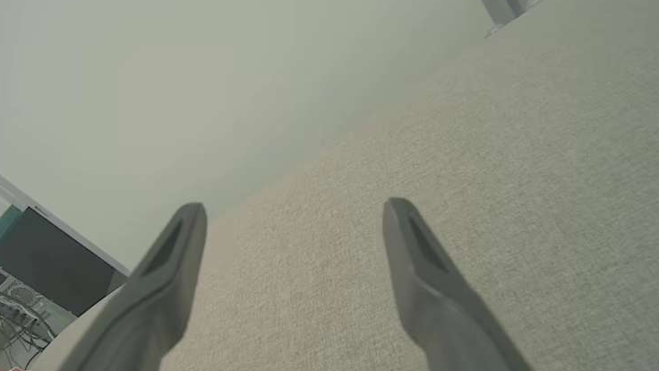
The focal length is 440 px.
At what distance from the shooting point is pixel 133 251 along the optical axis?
1024mm

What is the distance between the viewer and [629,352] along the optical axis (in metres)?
0.20

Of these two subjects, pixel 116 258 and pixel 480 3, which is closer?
pixel 480 3

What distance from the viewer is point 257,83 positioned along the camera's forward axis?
796 millimetres

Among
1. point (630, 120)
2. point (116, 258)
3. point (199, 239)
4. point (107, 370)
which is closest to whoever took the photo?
point (107, 370)

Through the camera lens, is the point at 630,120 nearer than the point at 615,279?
No

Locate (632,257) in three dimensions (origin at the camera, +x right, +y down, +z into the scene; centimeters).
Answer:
(14.4, 3.4, 22.2)

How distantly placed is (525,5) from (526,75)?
1.453 feet

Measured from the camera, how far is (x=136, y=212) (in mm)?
958

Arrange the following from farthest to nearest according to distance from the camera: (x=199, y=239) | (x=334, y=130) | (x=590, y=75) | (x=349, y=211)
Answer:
1. (x=334, y=130)
2. (x=349, y=211)
3. (x=590, y=75)
4. (x=199, y=239)

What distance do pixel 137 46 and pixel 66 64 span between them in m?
0.14

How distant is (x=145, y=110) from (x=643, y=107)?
773 millimetres

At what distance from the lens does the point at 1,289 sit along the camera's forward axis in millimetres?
1510

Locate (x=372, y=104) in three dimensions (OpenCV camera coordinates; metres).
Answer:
(0.076, -0.150, 0.824)

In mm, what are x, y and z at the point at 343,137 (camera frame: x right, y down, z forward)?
(15, -55, 508)

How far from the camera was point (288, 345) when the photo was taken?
0.31 m

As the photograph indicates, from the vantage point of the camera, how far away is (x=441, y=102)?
1.392 ft

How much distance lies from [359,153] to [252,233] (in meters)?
0.14

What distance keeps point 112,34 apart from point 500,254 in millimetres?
736

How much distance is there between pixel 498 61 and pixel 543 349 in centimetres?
28.2

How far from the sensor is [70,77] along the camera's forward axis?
30.50 inches

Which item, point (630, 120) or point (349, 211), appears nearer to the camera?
point (630, 120)

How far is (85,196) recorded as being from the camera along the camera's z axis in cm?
92.9
